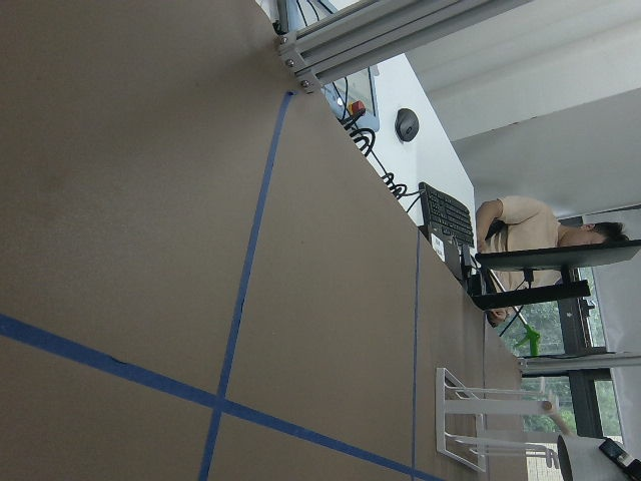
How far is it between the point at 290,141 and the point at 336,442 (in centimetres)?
32.8

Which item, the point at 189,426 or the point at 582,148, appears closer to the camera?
the point at 189,426

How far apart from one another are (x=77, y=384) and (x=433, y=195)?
3.614ft

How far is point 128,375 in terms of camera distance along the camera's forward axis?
0.985 feet

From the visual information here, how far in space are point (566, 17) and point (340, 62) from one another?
2.207 m

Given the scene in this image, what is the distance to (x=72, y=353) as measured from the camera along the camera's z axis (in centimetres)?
27.2

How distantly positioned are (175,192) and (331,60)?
0.259 meters

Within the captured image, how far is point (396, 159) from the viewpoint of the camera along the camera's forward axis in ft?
3.632

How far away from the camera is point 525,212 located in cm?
232.4

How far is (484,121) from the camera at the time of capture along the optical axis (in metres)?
2.321

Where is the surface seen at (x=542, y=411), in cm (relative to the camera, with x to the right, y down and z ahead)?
(31.9, 24.2, 66.9)

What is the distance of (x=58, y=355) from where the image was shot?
0.265m

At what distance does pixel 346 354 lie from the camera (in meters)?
0.540

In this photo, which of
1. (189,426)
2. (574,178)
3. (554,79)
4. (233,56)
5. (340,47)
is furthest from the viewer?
(574,178)

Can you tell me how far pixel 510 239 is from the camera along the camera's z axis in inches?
92.98

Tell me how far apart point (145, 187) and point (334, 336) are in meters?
0.276

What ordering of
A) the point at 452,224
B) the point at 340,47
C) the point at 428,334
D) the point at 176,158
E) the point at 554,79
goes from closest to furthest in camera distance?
the point at 176,158, the point at 340,47, the point at 428,334, the point at 452,224, the point at 554,79

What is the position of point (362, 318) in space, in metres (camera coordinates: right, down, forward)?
(0.052, 0.095, 0.590)

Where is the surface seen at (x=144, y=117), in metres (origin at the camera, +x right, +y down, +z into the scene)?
(-0.132, -0.094, 0.349)

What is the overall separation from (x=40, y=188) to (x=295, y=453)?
0.310m

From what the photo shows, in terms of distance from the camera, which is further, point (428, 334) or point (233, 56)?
point (428, 334)

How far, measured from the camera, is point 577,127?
2222 mm

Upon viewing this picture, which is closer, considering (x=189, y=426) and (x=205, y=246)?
(x=189, y=426)
